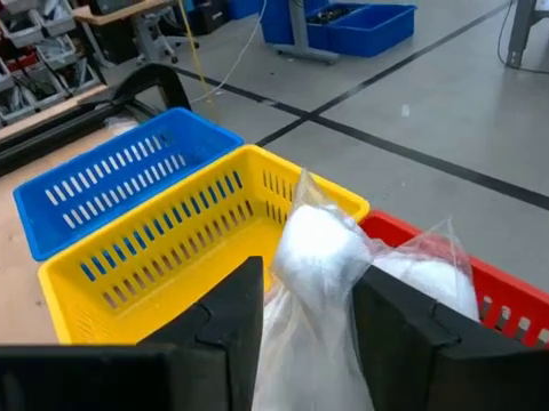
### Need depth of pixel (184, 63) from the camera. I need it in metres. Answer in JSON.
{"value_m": 3.426}

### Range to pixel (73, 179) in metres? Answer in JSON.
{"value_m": 0.295}

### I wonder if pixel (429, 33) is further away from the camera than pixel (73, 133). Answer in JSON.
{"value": true}

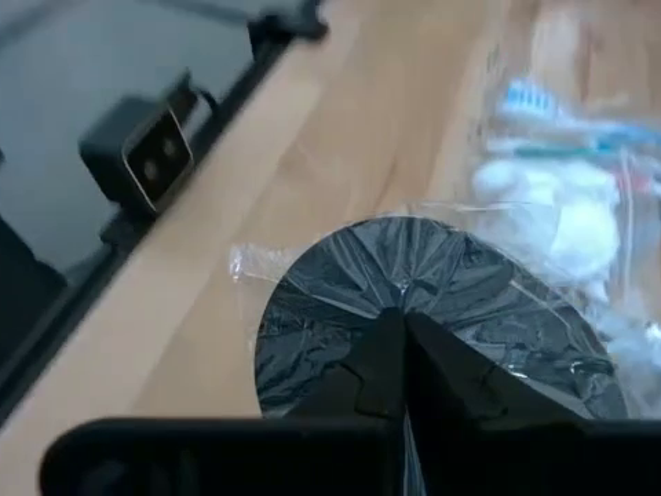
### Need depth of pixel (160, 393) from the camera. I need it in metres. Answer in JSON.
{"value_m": 0.200}

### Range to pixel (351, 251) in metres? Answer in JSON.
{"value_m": 0.122}

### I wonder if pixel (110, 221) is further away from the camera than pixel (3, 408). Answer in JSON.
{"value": true}

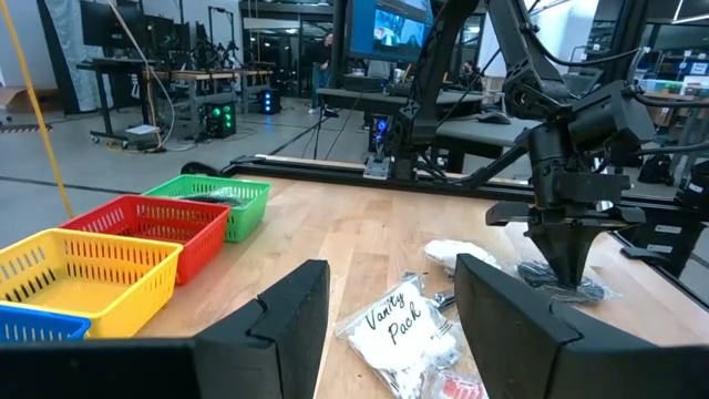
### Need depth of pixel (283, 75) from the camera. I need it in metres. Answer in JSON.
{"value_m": 5.089}

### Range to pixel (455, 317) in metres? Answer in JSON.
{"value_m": 0.375}

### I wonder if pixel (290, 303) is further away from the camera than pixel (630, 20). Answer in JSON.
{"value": false}

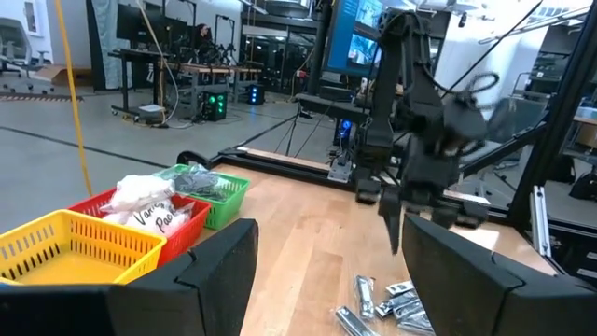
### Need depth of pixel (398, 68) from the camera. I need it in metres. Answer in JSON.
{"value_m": 0.657}

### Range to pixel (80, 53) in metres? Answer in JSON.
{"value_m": 5.143}

